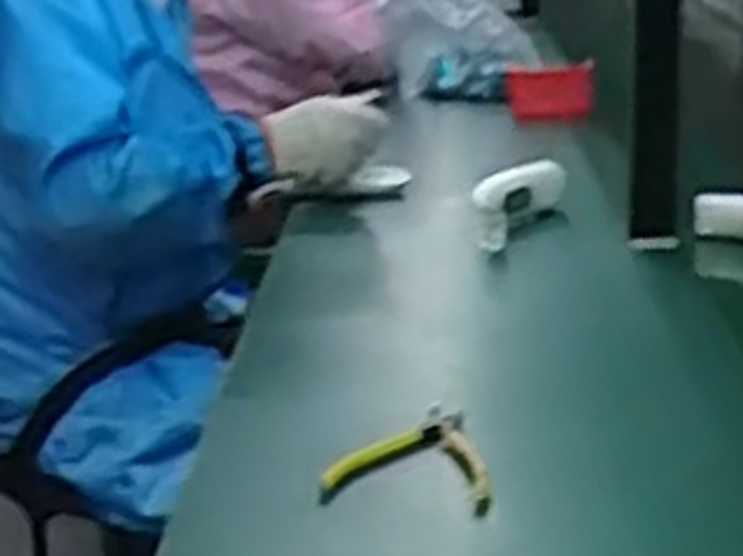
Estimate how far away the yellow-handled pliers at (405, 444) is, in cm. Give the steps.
Edge pixels: (318, 479), (493, 495)
Physical span parallel to the image plane ≈ 11.1 cm
Span in pixels = √((493 - 318)² + (495 - 479)²) = 176 px
Focal length ≈ 1490 px
Distance from the camera = focal length × physical span / span in pixels = 1490 × 11.1 / 176 = 94.0 cm
